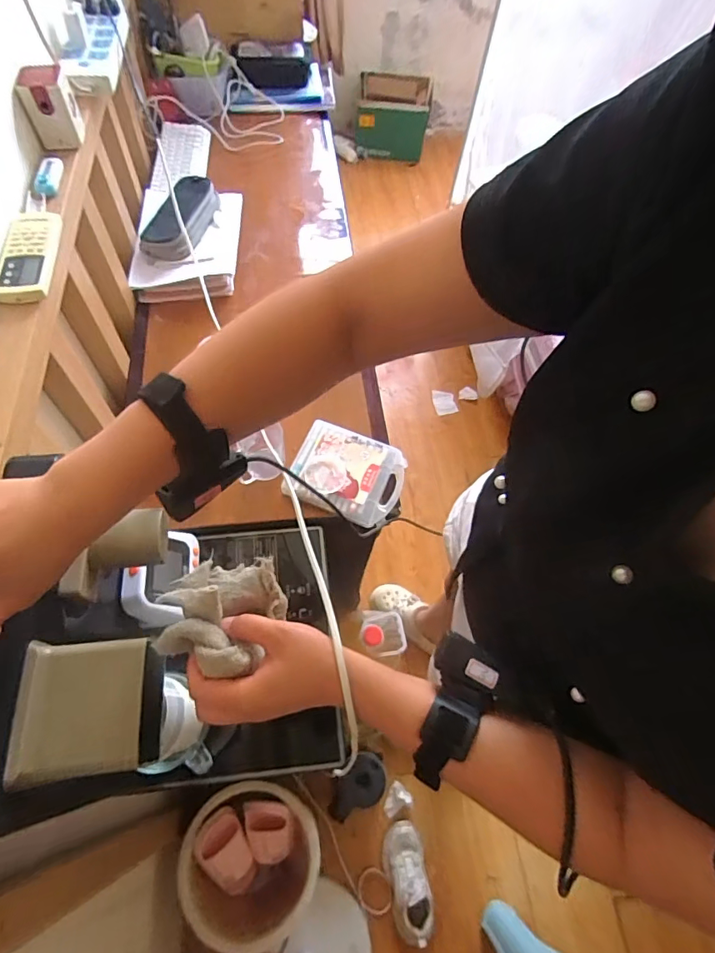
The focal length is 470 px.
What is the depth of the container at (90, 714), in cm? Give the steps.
Opposite edges: (12, 718), (159, 718)
Real size ≈ 12.3 cm
Size in pixels = 159 - 12 = 147 px
Depth = focal length * real size / size in pixels = 470 * 12.3 / 147 = 39.3 cm
